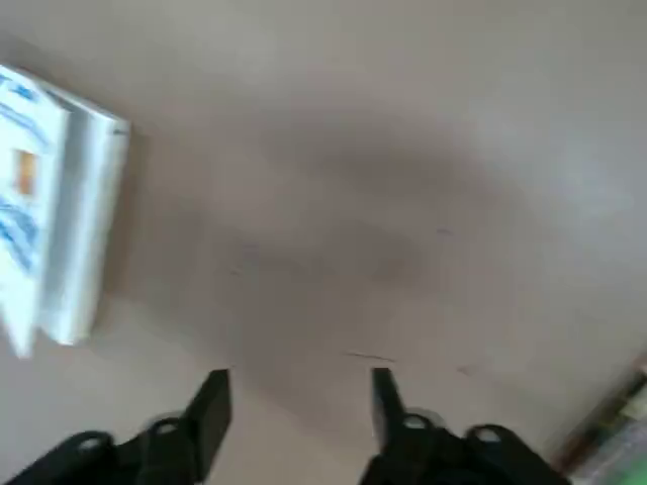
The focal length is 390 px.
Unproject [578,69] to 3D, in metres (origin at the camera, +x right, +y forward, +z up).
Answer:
(0.145, 0.222, 0.100)

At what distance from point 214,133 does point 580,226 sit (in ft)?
0.882

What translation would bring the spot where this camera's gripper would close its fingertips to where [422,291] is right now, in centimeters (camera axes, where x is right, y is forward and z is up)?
(7.7, 12.2, 2.1)

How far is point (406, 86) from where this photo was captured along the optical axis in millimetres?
257

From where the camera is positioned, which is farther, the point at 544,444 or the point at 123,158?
the point at 123,158

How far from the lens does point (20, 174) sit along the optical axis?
35.8cm

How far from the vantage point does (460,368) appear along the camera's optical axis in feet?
0.911

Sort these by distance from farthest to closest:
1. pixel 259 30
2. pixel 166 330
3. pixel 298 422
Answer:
pixel 166 330 > pixel 298 422 > pixel 259 30

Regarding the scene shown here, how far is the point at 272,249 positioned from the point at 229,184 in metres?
0.064

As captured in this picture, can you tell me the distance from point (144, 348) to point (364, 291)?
241mm

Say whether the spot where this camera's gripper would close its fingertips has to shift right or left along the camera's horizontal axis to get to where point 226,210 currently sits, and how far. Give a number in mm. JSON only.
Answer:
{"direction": "left", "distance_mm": 73}

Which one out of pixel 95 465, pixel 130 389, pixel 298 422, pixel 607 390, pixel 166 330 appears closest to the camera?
pixel 95 465

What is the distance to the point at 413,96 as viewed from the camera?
0.256 m

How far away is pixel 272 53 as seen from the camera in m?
0.286

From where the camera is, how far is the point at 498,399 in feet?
0.891

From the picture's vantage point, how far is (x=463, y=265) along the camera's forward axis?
0.867 ft

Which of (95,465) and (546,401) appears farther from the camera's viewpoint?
(546,401)

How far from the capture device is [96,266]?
391 millimetres

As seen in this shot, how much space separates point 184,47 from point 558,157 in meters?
0.285

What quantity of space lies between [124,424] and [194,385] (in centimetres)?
12.0

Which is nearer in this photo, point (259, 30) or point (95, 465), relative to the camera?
point (95, 465)

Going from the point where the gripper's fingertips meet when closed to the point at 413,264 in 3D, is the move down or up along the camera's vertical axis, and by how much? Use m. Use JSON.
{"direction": "up", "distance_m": 0.040}

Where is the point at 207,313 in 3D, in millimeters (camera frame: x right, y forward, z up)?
(-105, 352, -63)

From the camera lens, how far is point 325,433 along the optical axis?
0.330 m

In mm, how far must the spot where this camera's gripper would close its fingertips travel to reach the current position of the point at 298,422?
208

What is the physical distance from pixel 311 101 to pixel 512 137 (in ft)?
0.449

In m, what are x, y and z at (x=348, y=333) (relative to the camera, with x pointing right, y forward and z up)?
(0.018, 0.305, -0.070)
